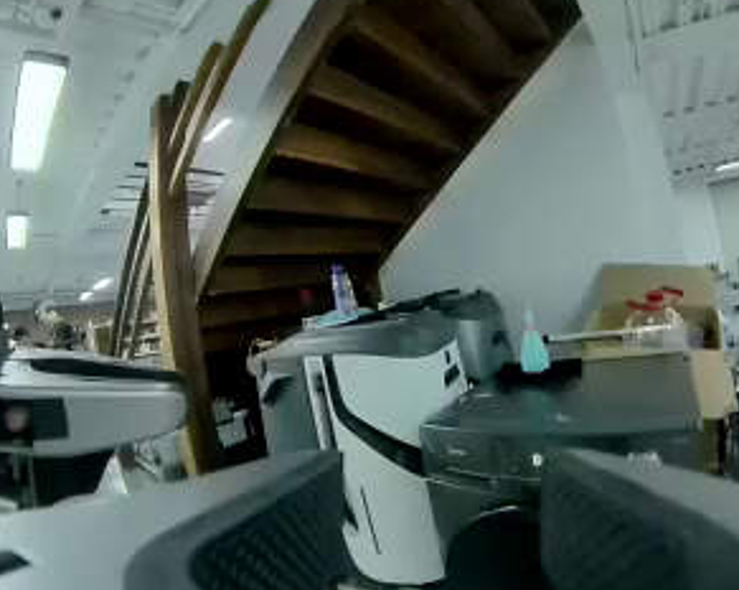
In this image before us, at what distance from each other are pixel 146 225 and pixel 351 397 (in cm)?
168.7

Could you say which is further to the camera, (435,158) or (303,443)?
(435,158)

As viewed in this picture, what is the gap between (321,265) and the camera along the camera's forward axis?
8.082ft

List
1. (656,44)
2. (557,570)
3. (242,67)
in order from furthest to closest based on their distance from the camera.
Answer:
(656,44)
(242,67)
(557,570)

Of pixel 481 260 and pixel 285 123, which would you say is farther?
pixel 481 260

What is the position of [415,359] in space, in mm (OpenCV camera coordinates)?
(134, 196, 1148)

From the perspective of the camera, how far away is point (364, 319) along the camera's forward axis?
4.212 feet

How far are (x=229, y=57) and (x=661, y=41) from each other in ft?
8.941

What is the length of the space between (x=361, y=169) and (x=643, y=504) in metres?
1.857

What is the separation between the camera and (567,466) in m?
0.082

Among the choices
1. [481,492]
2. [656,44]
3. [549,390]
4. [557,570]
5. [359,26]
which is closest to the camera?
[557,570]

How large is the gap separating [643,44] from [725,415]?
8.214ft

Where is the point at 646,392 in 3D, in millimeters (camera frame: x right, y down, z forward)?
(587, 225, 692)

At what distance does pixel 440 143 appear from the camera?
195.4cm

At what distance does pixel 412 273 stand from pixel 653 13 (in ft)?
7.681

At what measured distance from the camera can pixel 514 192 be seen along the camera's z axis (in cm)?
202.1

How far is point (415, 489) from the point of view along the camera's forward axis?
3.469 ft

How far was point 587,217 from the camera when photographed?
1.816 meters

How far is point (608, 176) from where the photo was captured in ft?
5.668

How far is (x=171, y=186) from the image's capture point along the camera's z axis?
174.9 cm

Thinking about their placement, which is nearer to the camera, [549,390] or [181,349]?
[549,390]

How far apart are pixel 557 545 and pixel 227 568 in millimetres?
79

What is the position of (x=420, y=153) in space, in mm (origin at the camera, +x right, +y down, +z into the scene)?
(274, -799, 2073)
